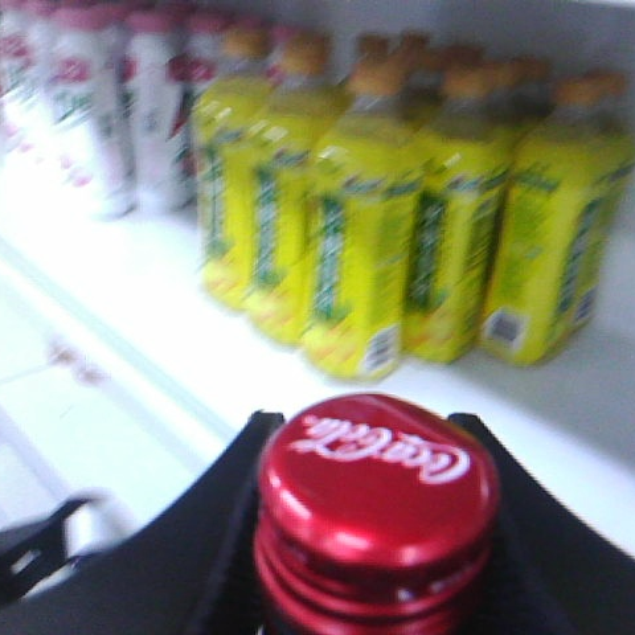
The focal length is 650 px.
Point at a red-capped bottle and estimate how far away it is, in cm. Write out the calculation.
Location: (380, 492)
Opposite edges: (259, 514), (495, 514)
Size in the image = 495 - 259 = 236 px
Physical size ~ 2.6 cm
Depth = focal length * physical size / size in the image = 650 * 2.6 / 236 = 7.2 cm
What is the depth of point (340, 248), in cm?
41.4
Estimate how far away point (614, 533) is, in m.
0.374
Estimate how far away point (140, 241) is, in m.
0.616
